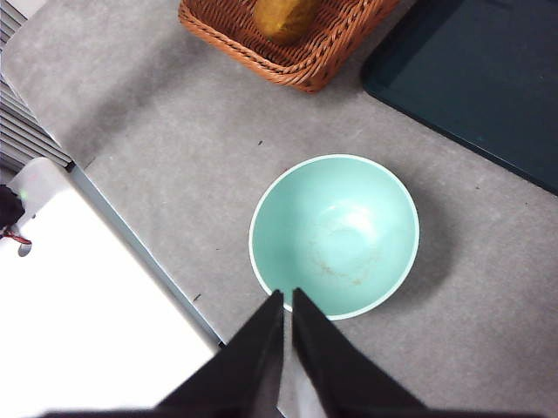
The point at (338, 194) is 0.7 inches above the counter.
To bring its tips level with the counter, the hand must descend 7.5 inches.
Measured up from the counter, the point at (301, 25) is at 1.4 inches.
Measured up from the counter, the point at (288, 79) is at 2.4 inches.
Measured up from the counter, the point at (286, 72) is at 2.5 inches.
